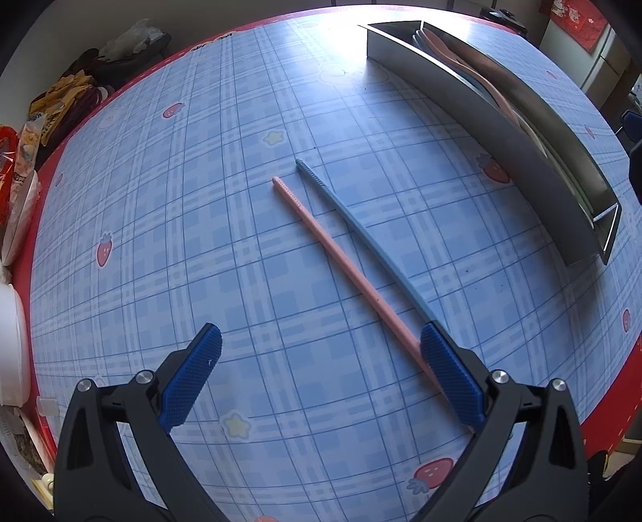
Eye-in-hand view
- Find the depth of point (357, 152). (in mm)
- 153 millimetres from the camera.
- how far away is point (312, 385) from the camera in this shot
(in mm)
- 115 millimetres, roughly.
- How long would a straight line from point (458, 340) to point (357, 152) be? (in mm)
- Estimated: 130 millimetres.
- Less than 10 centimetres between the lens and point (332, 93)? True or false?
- False.
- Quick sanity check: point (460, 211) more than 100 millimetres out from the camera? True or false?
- True.
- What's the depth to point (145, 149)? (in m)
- The depth is 0.180 metres.
